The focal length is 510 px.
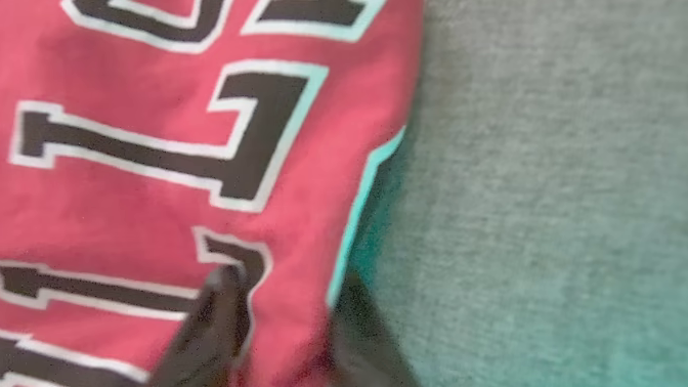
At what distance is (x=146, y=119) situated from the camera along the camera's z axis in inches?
3.81

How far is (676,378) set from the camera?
7.3 centimetres

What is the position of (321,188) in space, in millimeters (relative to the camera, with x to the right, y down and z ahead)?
(-4, -1, 86)

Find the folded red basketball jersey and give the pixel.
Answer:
(81, 137)

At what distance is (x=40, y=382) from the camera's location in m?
0.09

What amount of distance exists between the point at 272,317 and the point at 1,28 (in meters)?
0.09

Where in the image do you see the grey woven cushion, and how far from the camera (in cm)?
(644, 137), 8.5 cm

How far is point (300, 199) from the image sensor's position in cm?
8.7

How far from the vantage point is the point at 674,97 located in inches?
3.36

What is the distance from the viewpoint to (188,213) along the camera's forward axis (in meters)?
0.09

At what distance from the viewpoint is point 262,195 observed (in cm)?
8.9

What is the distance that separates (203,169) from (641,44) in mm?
76

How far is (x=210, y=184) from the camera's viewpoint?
92 millimetres

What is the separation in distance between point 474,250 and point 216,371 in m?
0.05

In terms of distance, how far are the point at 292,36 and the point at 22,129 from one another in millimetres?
56

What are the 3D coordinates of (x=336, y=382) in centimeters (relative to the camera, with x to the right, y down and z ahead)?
(-0.1, 2.9, 7.6)
